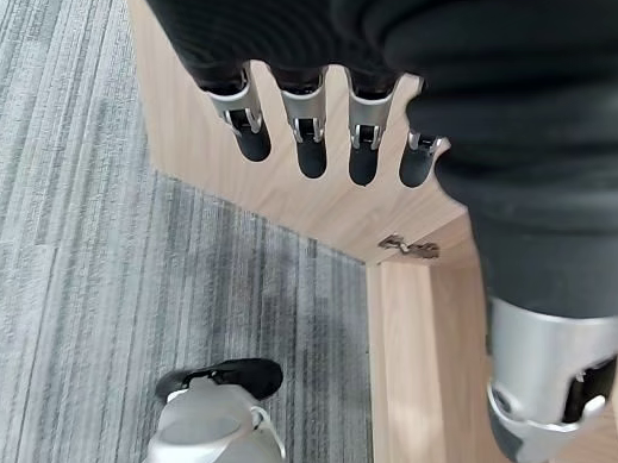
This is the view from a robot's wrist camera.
Q: point (542,368) or point (74,35) nearer to camera
A: point (542,368)
Q: point (51,401) or point (545,376) nearer to camera
A: point (545,376)
Q: point (292,112) or point (88,193) nearer to camera
A: point (292,112)
Q: Estimate the camera's range to point (557,330). Report lengths in centimeters.
A: 5.8
Q: Estimate, in the real 3D scene, the distance from point (88,193) to point (292,112). Report lengths in centimeters.
A: 57.4
